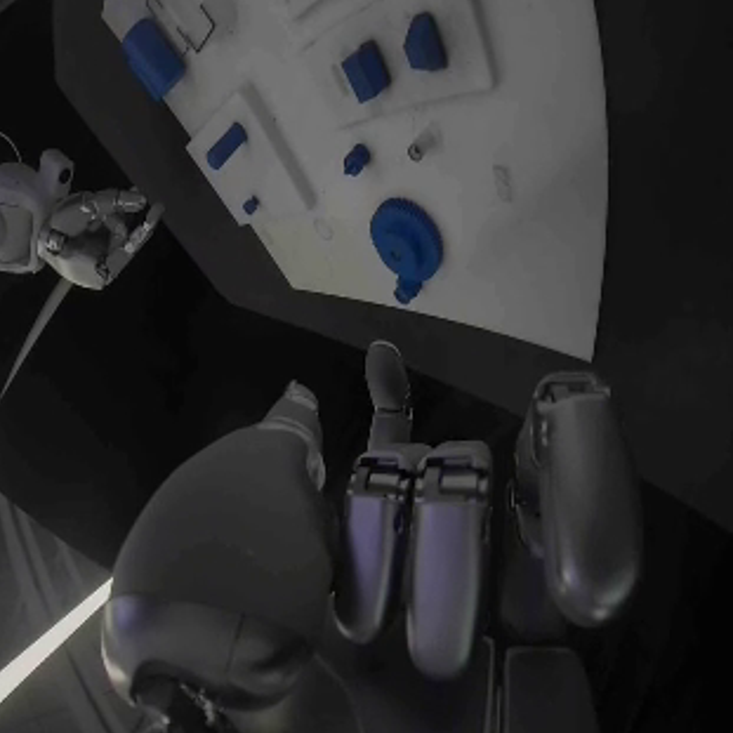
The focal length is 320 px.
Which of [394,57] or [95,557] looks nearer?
[394,57]

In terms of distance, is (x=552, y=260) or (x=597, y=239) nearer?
(x=597, y=239)

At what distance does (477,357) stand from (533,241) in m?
0.142

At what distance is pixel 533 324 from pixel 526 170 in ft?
0.343

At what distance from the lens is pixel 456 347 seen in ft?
1.091

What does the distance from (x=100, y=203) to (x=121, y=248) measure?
0.056m

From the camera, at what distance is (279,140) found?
0.249 m

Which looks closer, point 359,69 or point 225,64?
point 359,69

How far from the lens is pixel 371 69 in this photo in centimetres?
14.9

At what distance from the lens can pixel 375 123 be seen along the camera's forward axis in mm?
195

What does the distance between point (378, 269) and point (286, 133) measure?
0.133 meters

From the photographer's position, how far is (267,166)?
0.890ft

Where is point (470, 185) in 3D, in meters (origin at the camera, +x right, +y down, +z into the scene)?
(0.066, -0.091, 0.189)

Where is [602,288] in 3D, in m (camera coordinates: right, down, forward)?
(0.152, -0.043, 0.178)

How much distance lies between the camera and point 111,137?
44.9cm

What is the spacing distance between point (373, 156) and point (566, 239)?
5.32 inches

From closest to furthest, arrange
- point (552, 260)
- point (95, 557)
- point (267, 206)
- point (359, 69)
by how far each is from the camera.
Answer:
point (359, 69) → point (552, 260) → point (267, 206) → point (95, 557)

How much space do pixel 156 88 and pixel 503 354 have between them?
0.379 meters

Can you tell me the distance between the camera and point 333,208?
11.34 inches

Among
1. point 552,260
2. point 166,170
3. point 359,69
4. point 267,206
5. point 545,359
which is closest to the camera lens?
point 359,69

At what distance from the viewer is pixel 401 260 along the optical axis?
0.250 metres

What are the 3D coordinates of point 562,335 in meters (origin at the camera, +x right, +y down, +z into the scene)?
(0.148, -0.022, 0.223)

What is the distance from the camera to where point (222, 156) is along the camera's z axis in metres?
0.238
